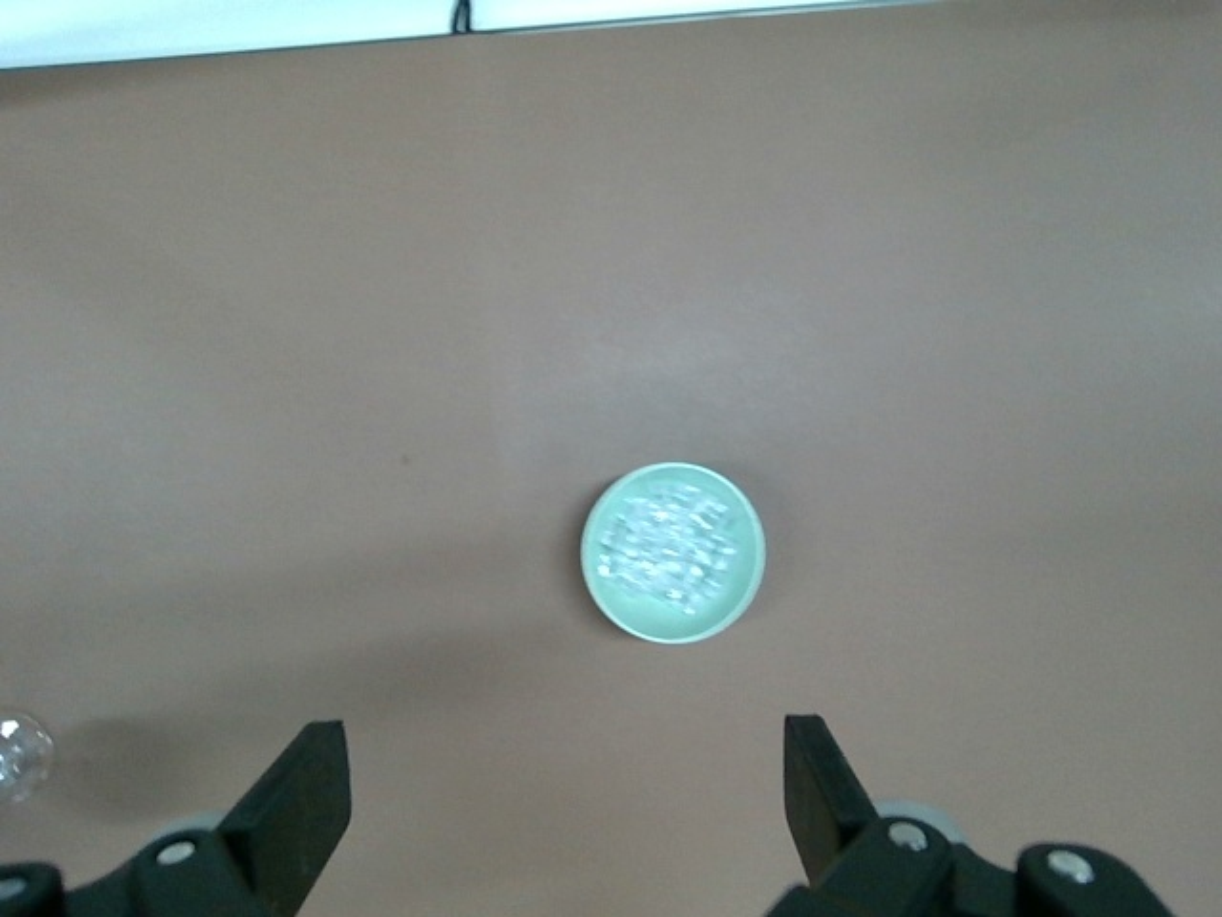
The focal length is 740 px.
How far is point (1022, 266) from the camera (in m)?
0.62
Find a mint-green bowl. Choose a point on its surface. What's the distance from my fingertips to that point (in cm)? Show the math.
Where the fingertips would meet: pixel (566, 730), depth ≈ 16.4 cm
Mint-green bowl: pixel (673, 516), depth ≈ 57.6 cm
Forward = object depth − fingertip depth = 57.6 − 16.4 = 41.2 cm
Right of the fingertips ≈ 5.6 cm
Down from the fingertips ≈ -1.7 cm
Straight-line distance = √(forward² + right² + down²) = √(41.2² + 5.6² + (-1.7)²) = 41.6 cm
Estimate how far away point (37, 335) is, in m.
0.56
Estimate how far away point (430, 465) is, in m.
0.58
